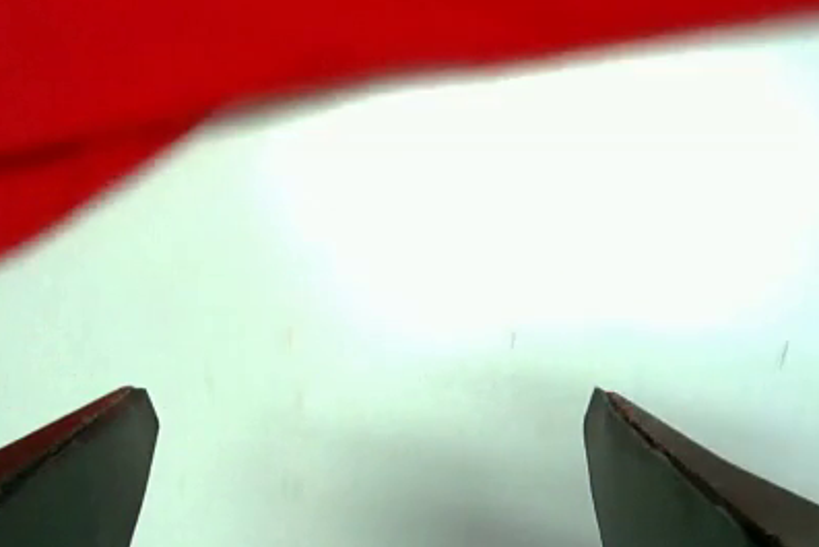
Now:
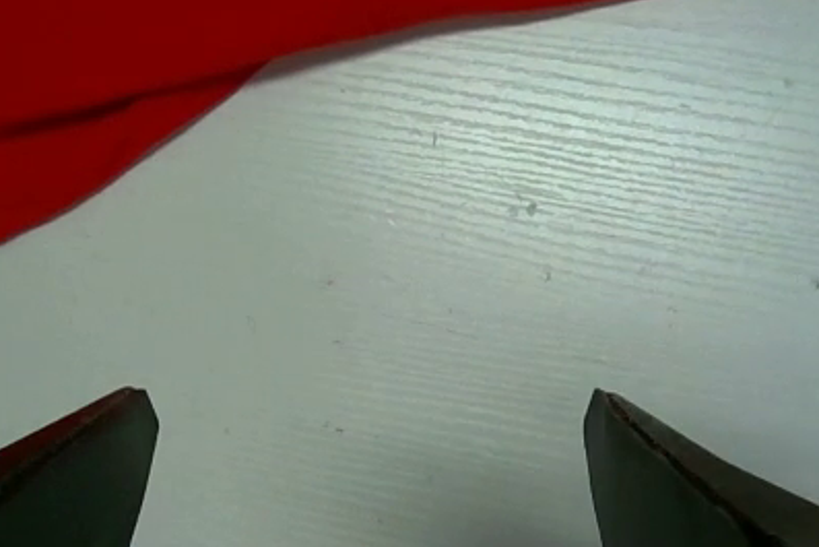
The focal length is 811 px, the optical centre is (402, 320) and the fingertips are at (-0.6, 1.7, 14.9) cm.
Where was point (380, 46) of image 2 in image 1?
[342, 92]
